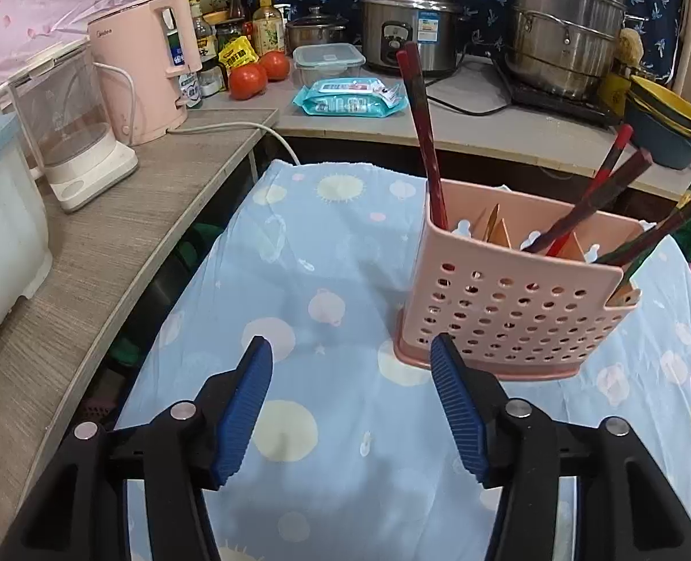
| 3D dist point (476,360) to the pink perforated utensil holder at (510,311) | 0.07m |
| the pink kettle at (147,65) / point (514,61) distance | 0.75m |
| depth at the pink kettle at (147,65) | 0.42m |
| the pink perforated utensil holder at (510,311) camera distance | 0.22m |
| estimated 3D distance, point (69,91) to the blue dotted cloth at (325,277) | 0.44m |
